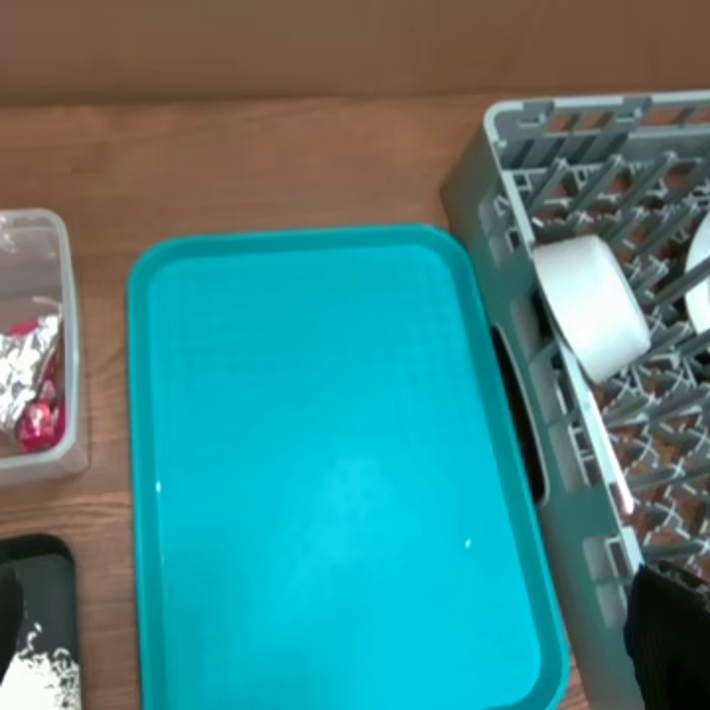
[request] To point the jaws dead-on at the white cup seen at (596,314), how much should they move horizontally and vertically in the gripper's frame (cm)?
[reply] right 19.1 centimeters, down 9.9 centimeters
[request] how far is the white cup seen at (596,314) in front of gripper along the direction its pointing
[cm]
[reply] 34.7 centimeters
